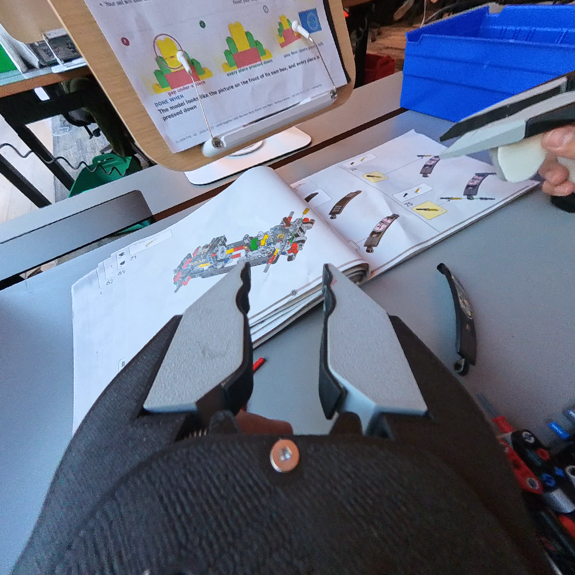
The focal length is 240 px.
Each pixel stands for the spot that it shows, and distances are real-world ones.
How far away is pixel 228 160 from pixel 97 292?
0.946ft

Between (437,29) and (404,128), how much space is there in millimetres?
178

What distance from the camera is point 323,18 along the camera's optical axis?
1.084 feet

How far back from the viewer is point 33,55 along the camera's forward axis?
3.301 feet

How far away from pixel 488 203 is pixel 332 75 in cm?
27.6

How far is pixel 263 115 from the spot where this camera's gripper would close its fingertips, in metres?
0.264

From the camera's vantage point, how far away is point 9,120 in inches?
42.69

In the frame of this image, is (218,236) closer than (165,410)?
No

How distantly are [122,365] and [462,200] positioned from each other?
1.295 ft

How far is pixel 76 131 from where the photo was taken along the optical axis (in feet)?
9.002

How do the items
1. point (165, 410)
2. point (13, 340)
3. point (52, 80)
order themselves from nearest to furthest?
point (165, 410), point (13, 340), point (52, 80)

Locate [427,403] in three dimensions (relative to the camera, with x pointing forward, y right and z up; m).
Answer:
(0.063, 0.037, -0.030)

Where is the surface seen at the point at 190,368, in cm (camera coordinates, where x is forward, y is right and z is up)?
(7.2, -2.9, -2.4)

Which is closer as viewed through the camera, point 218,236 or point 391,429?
point 391,429

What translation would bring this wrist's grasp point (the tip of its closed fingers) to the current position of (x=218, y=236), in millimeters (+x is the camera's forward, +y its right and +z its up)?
(118, -77, 43)

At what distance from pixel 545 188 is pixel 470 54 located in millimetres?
237

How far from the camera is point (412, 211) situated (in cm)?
28.0

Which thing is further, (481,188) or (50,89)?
(50,89)

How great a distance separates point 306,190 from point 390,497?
1.094 ft

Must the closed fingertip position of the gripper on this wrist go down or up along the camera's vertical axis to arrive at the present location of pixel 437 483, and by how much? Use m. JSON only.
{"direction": "down", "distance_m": 0.052}

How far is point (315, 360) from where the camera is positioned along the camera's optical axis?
19.6 cm

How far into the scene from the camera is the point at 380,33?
11.402ft

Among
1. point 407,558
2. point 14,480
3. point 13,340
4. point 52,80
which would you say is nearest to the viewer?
point 407,558

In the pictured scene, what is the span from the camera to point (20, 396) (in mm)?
206

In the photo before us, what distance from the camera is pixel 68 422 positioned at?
188 millimetres

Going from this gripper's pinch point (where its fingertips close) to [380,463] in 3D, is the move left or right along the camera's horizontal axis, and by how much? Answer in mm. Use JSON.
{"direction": "right", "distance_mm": 19}

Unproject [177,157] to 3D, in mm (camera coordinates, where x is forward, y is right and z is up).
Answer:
(285, -130, 154)
